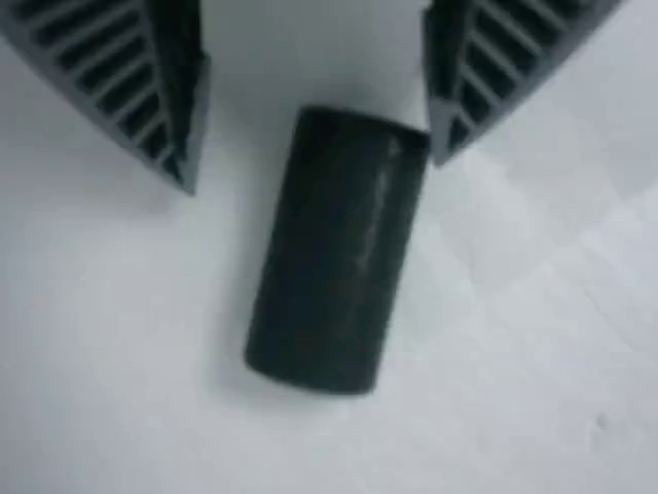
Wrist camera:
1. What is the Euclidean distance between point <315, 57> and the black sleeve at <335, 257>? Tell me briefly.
Straight-line distance, point <315, 57> to the black sleeve at <335, 257>: 73 millimetres.
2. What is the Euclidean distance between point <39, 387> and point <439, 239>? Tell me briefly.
Straight-line distance, point <39, 387> to point <439, 239>: 133 millimetres.
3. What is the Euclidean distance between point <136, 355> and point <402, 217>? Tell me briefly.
Straight-line distance, point <136, 355> to point <402, 217>: 93 millimetres.
